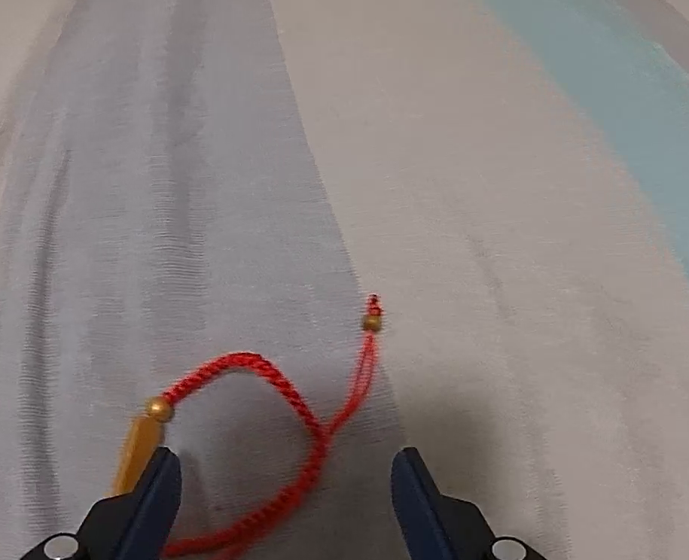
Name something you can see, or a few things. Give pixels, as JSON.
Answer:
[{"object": "gold tube charm", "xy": [138, 452]}]

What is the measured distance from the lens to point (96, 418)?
0.13 metres

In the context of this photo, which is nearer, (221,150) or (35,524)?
(35,524)

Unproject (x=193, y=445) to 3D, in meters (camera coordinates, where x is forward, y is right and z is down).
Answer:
(0.130, -0.046, 0.050)

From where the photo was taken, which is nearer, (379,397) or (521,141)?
(379,397)

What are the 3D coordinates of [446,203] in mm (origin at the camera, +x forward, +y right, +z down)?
(178, 40, -30)

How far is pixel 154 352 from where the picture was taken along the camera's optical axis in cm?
14.3

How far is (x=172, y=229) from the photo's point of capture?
6.52 inches

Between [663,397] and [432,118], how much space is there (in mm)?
154

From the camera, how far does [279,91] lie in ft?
0.67

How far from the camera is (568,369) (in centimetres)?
15.1

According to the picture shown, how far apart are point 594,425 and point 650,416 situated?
29mm

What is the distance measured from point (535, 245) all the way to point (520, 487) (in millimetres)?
91

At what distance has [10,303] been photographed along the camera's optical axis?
0.15 m

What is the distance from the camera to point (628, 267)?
0.568 feet

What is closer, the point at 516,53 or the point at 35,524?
the point at 35,524

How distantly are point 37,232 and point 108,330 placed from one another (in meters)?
0.06

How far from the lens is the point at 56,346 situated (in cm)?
14.1
